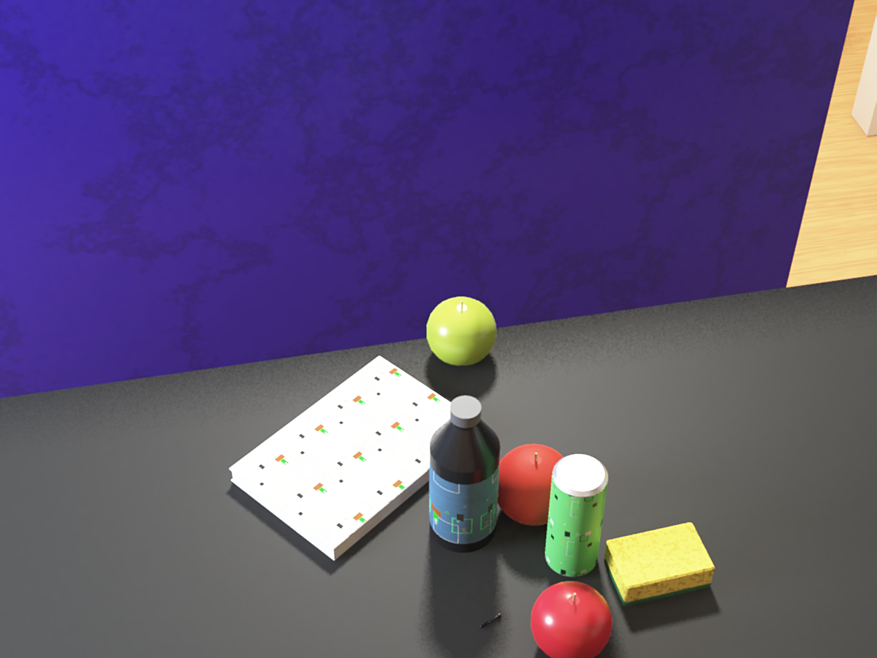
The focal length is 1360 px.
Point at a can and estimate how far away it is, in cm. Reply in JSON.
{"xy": [576, 515], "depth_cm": 129.7}
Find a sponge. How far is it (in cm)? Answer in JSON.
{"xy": [658, 564], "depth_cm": 134.1}
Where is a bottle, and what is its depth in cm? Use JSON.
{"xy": [463, 479], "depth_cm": 131.1}
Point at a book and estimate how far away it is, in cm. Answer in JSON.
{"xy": [347, 457], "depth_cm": 145.8}
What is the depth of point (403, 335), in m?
2.011
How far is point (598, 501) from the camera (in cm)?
129.2
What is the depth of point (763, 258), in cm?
205.4
